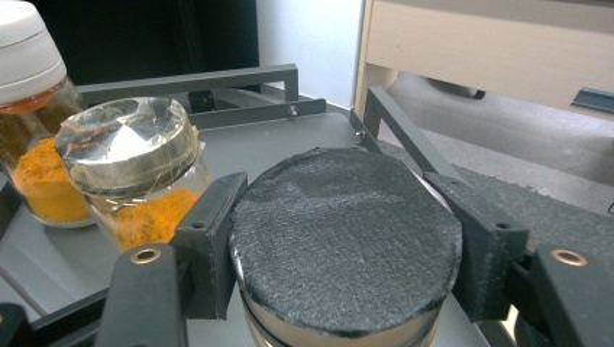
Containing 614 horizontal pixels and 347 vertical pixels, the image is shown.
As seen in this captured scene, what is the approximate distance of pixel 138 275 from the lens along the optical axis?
0.197ft

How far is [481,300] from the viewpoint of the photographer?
0.07 meters

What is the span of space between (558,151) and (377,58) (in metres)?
0.98

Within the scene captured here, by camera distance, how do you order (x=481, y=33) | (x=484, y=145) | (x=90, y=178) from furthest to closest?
(x=484, y=145) → (x=481, y=33) → (x=90, y=178)

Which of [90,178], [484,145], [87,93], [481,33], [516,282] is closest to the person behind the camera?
[516,282]

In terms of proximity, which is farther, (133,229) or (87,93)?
(87,93)

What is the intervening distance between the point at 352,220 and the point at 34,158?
0.627ft

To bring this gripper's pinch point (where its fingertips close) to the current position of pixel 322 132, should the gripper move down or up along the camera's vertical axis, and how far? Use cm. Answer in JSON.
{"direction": "up", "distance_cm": 4.8}

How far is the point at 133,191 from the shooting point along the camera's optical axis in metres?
0.13

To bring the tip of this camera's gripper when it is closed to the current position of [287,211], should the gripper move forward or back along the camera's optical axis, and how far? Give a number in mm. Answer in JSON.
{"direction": "back", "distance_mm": 34}

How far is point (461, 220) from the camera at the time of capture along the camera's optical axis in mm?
78

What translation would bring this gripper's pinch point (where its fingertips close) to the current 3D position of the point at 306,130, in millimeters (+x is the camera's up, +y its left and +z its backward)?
(49, 9, -200)

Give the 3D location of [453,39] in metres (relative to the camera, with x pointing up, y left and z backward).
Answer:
(0.541, -0.593, -1.261)

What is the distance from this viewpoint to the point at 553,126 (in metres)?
1.66

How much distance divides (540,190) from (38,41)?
1.67 m

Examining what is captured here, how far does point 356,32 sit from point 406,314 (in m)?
1.58

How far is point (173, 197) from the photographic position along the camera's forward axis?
0.14 m

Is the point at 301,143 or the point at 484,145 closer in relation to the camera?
the point at 301,143

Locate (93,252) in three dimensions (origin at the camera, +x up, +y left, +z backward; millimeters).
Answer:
(-52, 141, -207)

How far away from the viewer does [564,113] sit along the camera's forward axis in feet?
5.74

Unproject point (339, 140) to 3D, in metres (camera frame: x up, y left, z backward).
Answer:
(0.032, -0.032, -0.303)

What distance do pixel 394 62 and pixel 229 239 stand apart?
5.086 ft

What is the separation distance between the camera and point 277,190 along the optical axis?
0.08 meters

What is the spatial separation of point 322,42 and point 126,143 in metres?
1.59

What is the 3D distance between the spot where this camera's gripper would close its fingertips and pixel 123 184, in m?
0.08

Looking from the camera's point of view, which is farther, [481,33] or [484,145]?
[484,145]

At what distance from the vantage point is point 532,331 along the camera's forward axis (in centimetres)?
6.3
